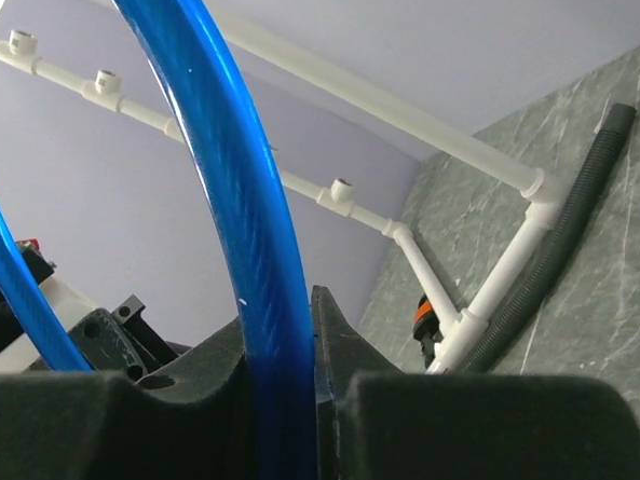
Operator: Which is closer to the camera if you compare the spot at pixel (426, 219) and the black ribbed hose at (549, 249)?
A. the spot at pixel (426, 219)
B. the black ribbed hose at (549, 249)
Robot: B.
